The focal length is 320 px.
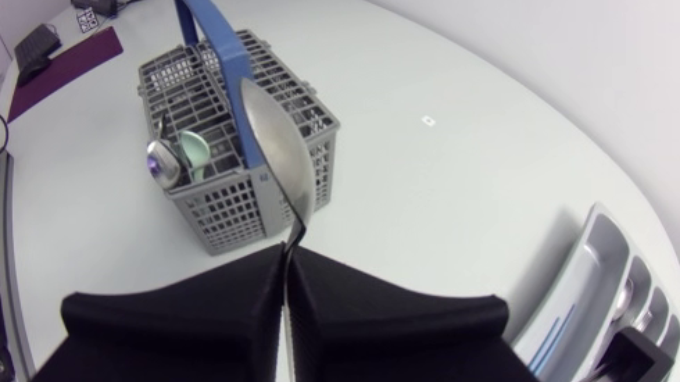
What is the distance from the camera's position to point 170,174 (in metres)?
0.205

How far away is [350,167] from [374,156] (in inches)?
1.42

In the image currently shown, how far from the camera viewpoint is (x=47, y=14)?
3.294ft

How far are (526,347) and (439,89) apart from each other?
401mm

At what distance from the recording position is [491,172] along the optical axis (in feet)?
1.284

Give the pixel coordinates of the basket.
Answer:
(213, 204)

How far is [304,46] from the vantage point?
54.3 centimetres

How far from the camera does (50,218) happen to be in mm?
298

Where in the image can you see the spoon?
(276,157)

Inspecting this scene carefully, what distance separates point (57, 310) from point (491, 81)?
2.469 ft

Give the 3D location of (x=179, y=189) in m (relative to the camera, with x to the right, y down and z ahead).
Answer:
(-0.115, 0.000, 0.208)

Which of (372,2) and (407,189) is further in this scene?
(372,2)

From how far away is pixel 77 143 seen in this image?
38.0 cm

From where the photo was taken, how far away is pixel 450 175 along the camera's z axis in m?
0.384

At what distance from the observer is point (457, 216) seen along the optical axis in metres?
0.351

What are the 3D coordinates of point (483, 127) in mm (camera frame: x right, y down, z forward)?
(222, -92, 441)

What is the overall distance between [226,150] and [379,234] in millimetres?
182

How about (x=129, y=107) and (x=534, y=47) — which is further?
(x=534, y=47)

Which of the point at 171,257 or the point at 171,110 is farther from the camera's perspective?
the point at 171,257
